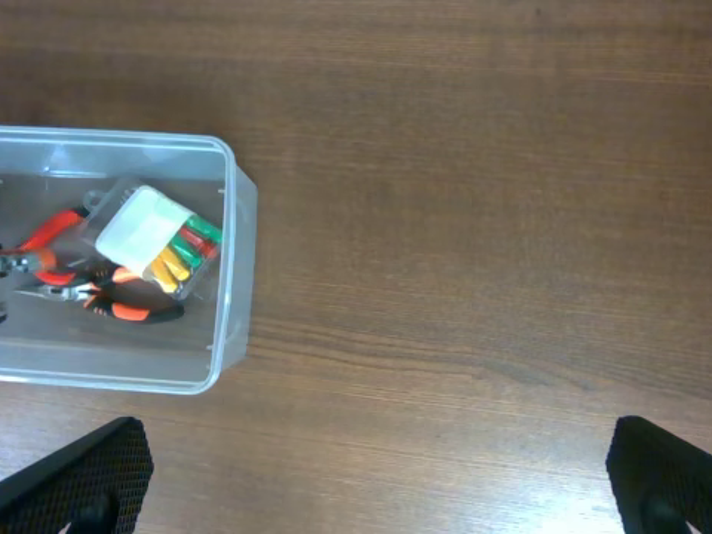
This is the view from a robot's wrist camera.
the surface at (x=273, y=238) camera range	0.45 metres
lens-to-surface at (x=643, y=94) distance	0.42 metres
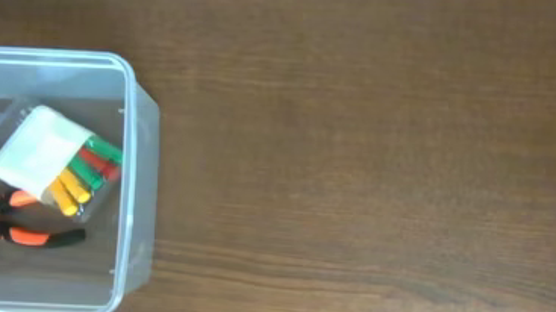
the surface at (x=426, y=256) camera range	0.42 metres
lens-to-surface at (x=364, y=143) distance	0.43 metres
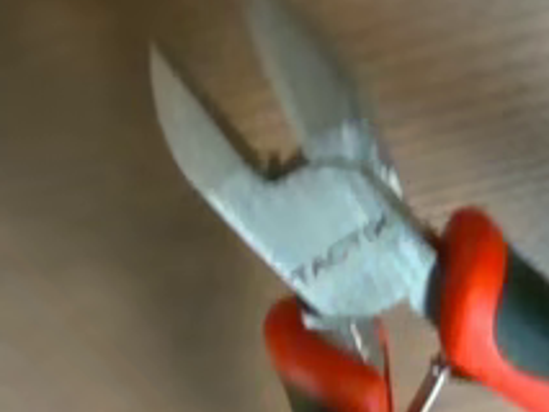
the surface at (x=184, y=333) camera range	0.13 metres
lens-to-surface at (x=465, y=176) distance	0.11 metres
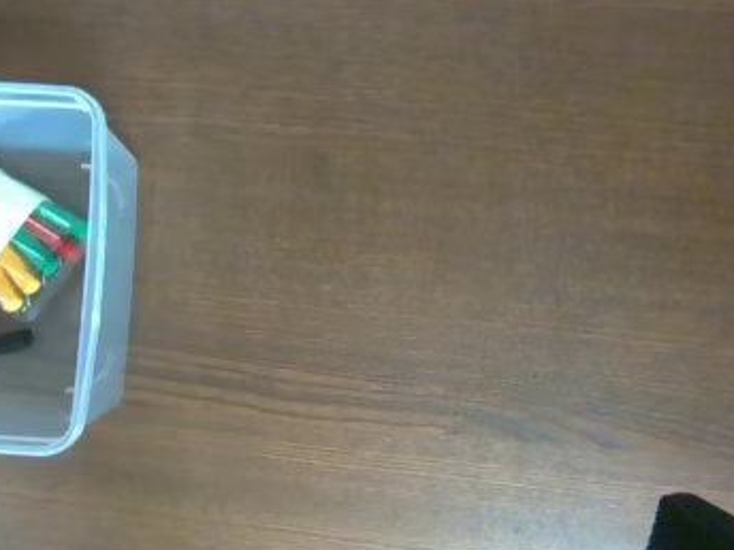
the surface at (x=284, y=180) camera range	0.44 metres
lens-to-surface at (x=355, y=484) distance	0.43 metres
